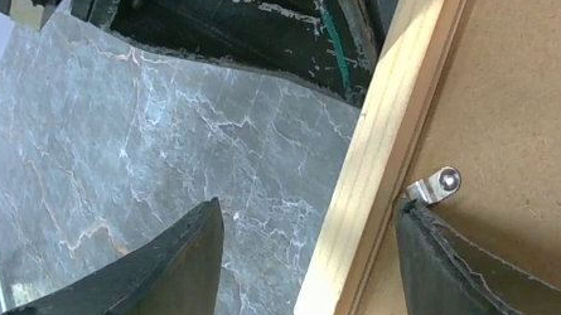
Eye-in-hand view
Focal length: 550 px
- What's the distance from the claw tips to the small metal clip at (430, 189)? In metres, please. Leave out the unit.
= 0.034
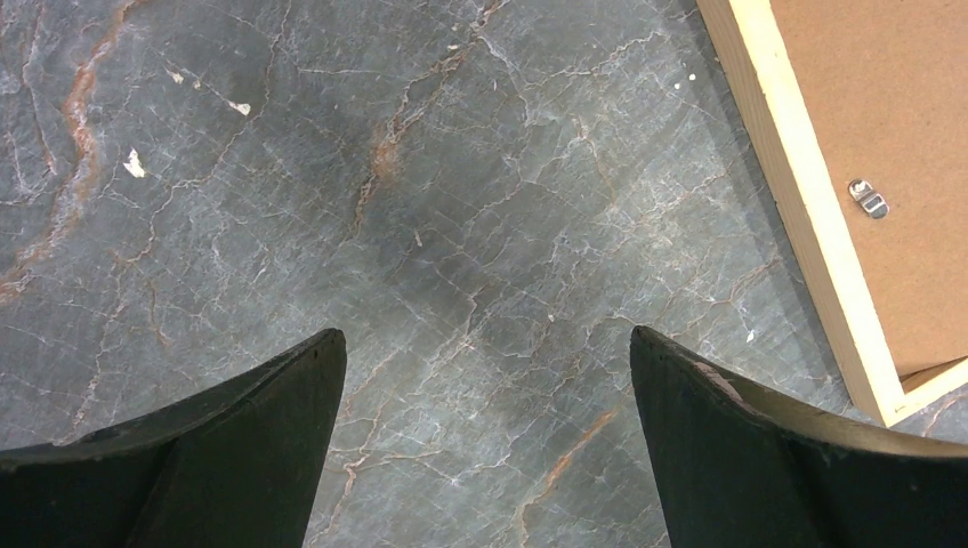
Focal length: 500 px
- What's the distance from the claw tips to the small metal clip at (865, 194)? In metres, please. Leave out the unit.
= 0.200
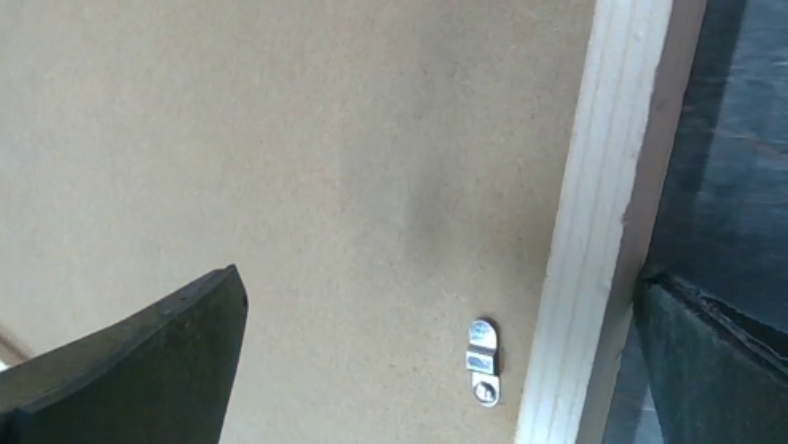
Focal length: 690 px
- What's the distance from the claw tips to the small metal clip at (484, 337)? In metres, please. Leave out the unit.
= 0.033
